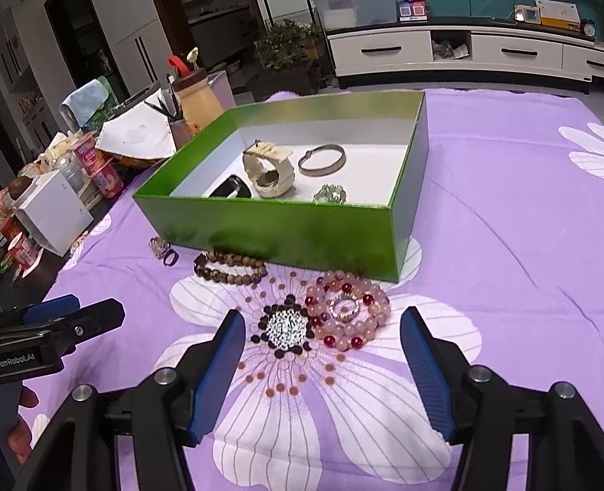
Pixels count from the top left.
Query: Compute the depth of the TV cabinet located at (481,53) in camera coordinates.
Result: 129 cm
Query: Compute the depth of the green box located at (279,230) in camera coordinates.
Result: 24 cm
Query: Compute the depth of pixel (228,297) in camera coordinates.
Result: 26 cm
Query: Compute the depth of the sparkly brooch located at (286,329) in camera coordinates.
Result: 23 cm
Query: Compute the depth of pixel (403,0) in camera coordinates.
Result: 132 cm
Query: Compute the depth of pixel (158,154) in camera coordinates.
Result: 48 cm
